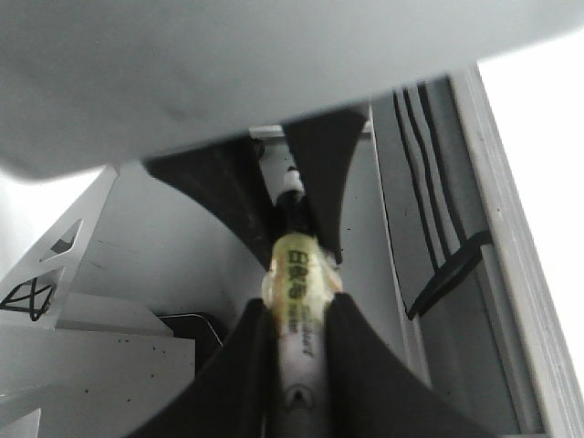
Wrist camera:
Q: Need to know the nearer one: pixel (177, 311) or pixel (418, 34).
A: pixel (418, 34)
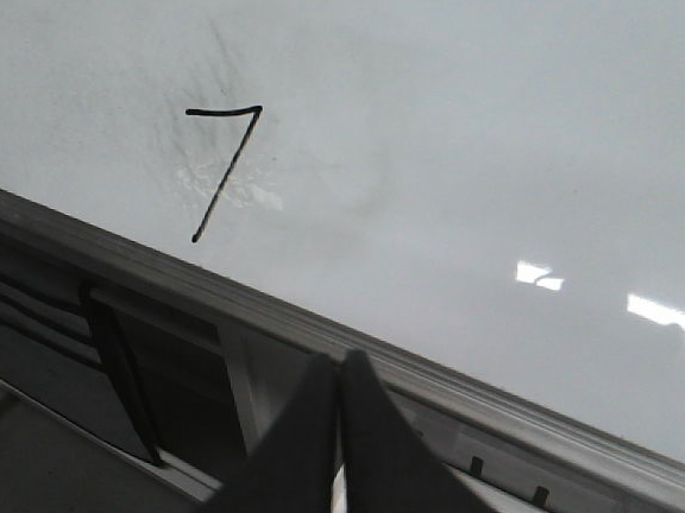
Q: Need to know the nearer one: pixel (374, 378) or pixel (104, 472).
A: pixel (374, 378)
